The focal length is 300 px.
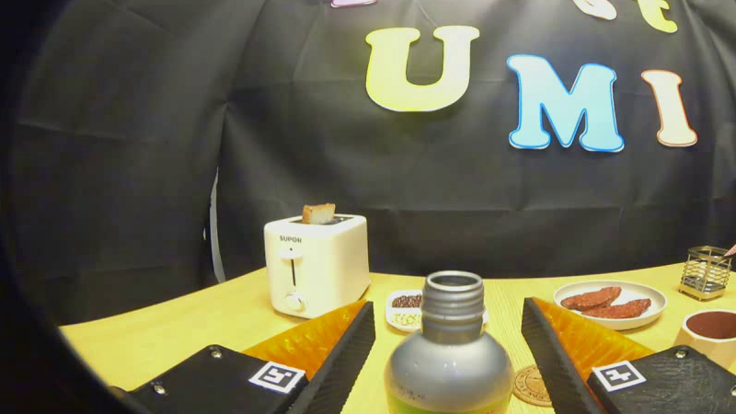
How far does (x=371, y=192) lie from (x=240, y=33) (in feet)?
2.592

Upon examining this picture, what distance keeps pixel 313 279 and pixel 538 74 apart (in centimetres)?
73.3

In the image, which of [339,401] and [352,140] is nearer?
[339,401]

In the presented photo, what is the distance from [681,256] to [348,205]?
0.943 metres

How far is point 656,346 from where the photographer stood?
0.628 feet

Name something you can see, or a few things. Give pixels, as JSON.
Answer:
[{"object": "cup", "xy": [718, 335]}, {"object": "uncapped bottle", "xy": [450, 385]}]

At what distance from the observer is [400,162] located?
69.7 cm

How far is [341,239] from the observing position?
0.424m

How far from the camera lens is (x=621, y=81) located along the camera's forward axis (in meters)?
0.540

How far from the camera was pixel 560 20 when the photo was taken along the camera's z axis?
1.925ft

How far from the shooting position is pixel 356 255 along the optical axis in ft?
1.603

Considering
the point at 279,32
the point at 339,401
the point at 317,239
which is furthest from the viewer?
the point at 279,32

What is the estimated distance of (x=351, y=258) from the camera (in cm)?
46.6

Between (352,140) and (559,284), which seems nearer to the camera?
(559,284)

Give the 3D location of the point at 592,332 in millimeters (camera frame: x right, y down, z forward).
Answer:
(88, 65, 90)

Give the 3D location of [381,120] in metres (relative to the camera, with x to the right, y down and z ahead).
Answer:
(0.026, -0.238, 0.710)

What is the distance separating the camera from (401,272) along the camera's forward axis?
0.700 m

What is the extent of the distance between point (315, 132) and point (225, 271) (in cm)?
55.6
